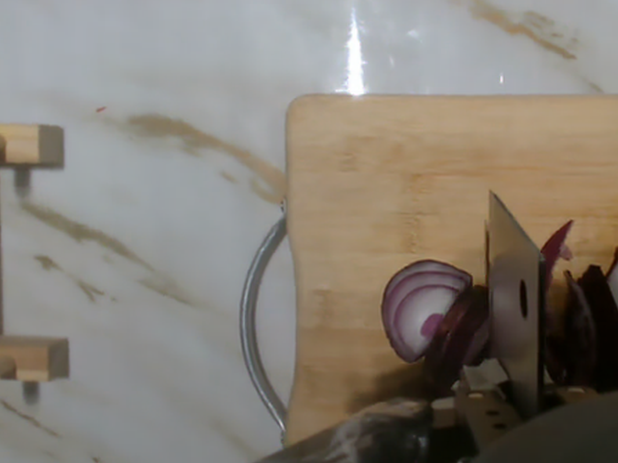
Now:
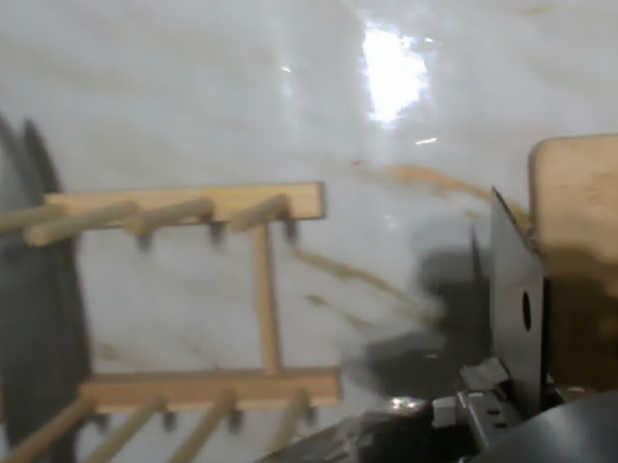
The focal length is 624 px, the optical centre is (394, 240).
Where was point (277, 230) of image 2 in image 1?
[6, 177]
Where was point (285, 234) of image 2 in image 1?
[14, 183]
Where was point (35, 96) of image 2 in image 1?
out of view
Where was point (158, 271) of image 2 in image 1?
out of view
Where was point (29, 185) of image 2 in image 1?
out of view
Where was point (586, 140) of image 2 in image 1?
[340, 96]
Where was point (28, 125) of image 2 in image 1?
out of view
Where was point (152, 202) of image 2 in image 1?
out of view
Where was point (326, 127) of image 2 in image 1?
[64, 65]
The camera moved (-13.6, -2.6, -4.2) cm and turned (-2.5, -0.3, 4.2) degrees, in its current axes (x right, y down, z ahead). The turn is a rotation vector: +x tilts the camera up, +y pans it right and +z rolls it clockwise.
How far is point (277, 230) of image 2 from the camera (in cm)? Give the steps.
In image 1: (6, 177)
Lens distortion: small
Corrected for the turn = (6, 177) rotated by (2.5, 0.3, -4.2) degrees = (4, 178)
Shift in x = 4 - 277 = -273 px
Pixels from centre = 4 - 394 = -390 px
Depth = (focal length × move right - pixels from centre × move ahead) / shift = (624 × (-13.6) - (-390) × (-4.2)) / (-273) = (-8486.4 - 1638) / (-273) = -10124.4 / (-273) = 37.1 cm
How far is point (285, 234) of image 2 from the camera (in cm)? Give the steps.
In image 1: (14, 183)
Lens distortion: small
Corrected for the turn = (14, 183) rotated by (2.5, 0.3, -4.2) degrees = (13, 184)
Shift in x = 13 - 285 = -272 px
Pixels from centre = 13 - 394 = -381 px
Depth = (focal length × move right - pixels from centre × move ahead) / shift = (624 × (-13.6) - (-381) × (-4.2)) / (-272) = (-8486.4 - 1600.2) / (-272) = -10086.6 / (-272) = 37.1 cm
